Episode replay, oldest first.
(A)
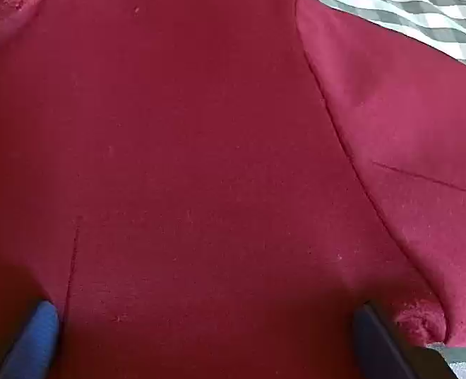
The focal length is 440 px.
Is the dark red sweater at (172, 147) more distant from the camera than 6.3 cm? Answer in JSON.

{"result": true}

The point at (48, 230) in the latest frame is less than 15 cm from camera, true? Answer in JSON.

{"result": true}

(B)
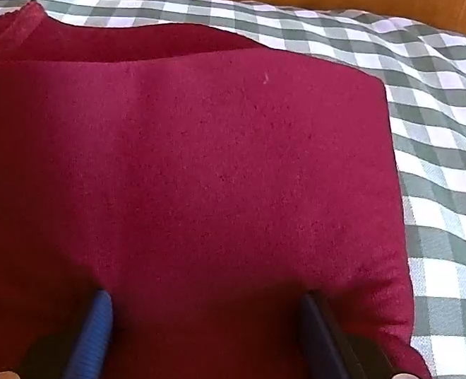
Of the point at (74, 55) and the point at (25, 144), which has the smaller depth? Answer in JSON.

{"result": "point at (25, 144)"}

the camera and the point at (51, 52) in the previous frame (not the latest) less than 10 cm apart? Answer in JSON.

{"result": false}

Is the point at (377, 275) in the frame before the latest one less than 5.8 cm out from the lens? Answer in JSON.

{"result": false}

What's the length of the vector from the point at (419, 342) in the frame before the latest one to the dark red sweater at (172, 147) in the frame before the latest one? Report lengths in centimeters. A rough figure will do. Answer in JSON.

{"result_cm": 9}

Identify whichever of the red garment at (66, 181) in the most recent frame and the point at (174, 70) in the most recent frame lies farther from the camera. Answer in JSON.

{"result": "point at (174, 70) in the most recent frame"}

